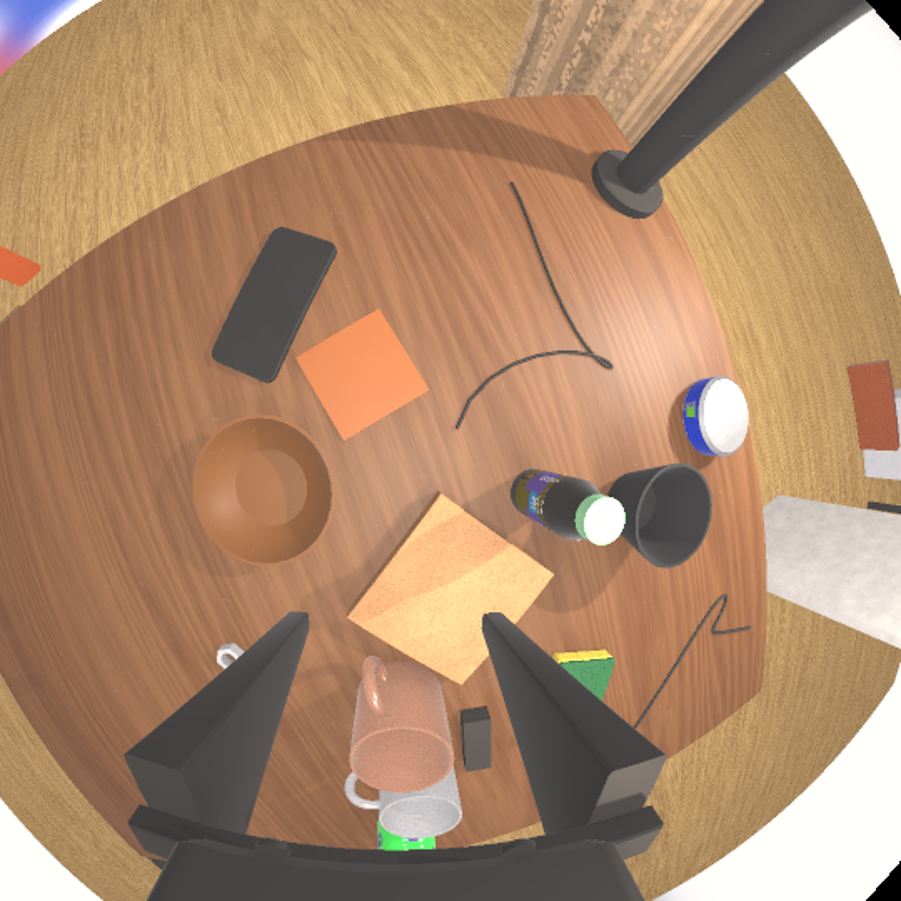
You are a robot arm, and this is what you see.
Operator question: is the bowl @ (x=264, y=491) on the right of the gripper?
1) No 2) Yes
1
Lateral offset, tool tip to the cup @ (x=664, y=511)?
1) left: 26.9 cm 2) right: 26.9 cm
2
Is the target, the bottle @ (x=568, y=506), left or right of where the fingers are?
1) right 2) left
1
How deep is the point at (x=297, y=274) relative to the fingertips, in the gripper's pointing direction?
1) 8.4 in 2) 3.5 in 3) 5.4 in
1
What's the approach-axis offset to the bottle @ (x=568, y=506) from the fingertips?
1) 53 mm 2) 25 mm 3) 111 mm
3
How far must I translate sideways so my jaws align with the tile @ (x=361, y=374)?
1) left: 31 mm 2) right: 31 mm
1
